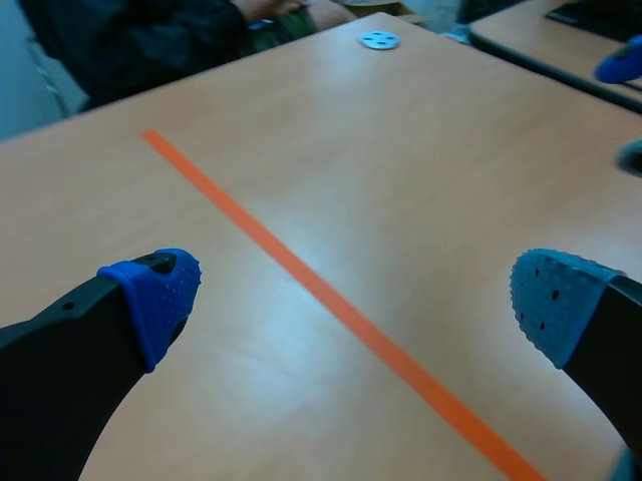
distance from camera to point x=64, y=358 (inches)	2.8
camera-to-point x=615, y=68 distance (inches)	12.0
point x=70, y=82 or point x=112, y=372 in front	point x=112, y=372
